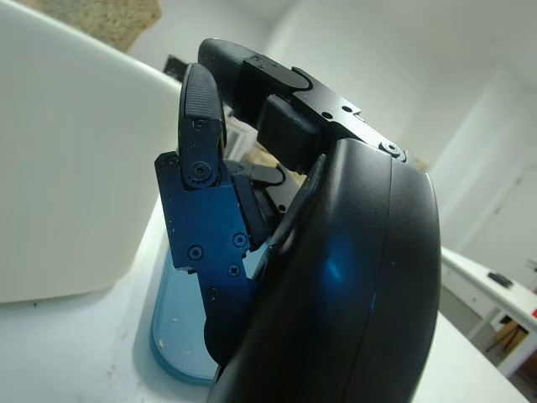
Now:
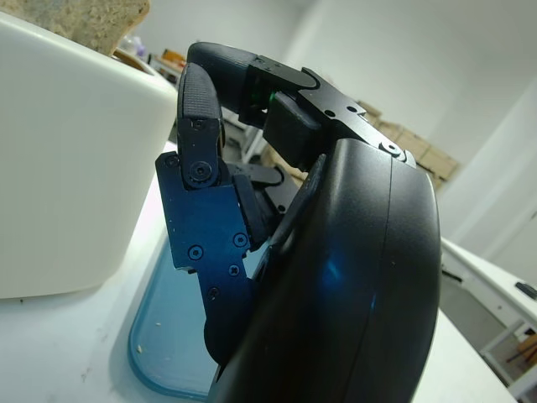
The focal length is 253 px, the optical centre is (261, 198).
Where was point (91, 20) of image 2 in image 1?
[107, 23]
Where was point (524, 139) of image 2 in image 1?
[483, 140]
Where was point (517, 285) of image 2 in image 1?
[489, 275]
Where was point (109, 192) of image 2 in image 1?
[128, 187]
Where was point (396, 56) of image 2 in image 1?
[362, 68]
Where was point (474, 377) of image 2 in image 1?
[464, 356]
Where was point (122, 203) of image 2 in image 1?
[139, 199]
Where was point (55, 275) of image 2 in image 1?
[71, 275]
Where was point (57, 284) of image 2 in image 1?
[72, 284]
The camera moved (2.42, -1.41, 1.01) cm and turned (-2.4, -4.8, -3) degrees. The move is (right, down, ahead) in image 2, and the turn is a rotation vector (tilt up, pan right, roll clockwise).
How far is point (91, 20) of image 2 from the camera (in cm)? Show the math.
Match in image 1: (107, 23)
Lens distortion: small
With the camera's turn undone = (107, 23) rotated by (2.4, 4.8, 3) degrees = (140, 8)
Disparity in x = 140 - 91 = 49 px
Pixels from centre = 140 - 261 = -121 px
Depth = (focal length * move right - pixels from centre * move ahead) / disparity = (253 * 2.42 - (-121) * 1.01) / 49 = (612.26 - (-122.21)) / 49 = 734.47 / 49 = 15.0 cm
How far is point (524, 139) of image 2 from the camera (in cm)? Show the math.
Match in image 1: (483, 140)
Lens distortion: too large to triangulate
Depth ≈ 242.5 cm
